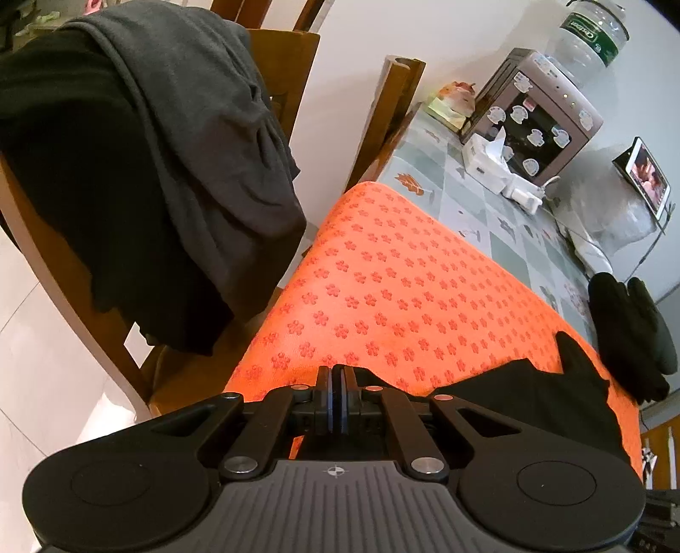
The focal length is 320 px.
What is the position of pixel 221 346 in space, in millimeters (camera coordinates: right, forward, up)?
(-192, 492, -93)

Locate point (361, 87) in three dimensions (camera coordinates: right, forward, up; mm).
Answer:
(79, 915, 686)

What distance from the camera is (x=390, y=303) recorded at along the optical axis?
0.890 feet

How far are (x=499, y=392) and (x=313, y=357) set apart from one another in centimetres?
17.2

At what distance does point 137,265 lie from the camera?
0.253 m

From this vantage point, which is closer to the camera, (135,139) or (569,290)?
(135,139)

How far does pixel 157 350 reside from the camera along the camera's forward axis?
44.4 centimetres

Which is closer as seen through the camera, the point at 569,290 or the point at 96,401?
the point at 569,290

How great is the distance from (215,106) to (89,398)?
0.855 meters

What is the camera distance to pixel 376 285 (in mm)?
276

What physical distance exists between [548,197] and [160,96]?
111.4cm

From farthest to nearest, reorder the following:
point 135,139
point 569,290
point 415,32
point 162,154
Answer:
point 415,32
point 569,290
point 162,154
point 135,139

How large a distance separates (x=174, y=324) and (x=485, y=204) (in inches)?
21.92

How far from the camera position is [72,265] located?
0.199m

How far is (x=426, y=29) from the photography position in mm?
708

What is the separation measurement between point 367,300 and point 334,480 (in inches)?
8.35

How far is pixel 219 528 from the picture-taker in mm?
39

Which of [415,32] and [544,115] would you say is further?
[415,32]

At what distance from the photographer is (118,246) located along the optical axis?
229 millimetres

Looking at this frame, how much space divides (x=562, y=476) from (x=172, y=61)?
0.300m

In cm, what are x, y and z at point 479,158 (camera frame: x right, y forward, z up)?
(29.7, 57.8, 27.6)

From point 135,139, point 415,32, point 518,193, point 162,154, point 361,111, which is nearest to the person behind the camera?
point 135,139

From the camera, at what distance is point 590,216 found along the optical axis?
654mm
